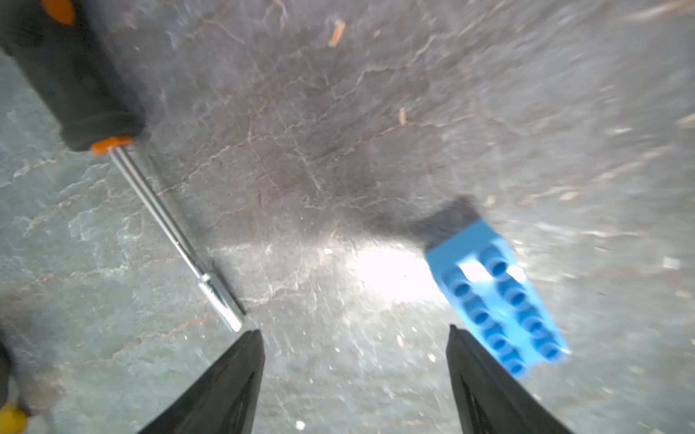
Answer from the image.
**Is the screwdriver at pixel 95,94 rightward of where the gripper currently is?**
no

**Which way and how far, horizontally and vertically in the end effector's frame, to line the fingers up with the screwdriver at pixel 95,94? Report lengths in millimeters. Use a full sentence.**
Move the gripper 99 mm to the left and 83 mm up.

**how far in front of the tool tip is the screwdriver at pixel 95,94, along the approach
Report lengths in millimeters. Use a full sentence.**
In the pointing direction, the distance still to close between the jaws and the screwdriver at pixel 95,94 is 40 mm.

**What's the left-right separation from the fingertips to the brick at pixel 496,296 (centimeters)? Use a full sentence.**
Seen from the wrist camera, the brick at pixel 496,296 is offset from the fingertips by 6.0 cm to the right.

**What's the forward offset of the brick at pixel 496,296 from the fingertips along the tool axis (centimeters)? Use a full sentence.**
In the pointing direction, the distance still to close between the jaws and the brick at pixel 496,296 is 1.3 cm.

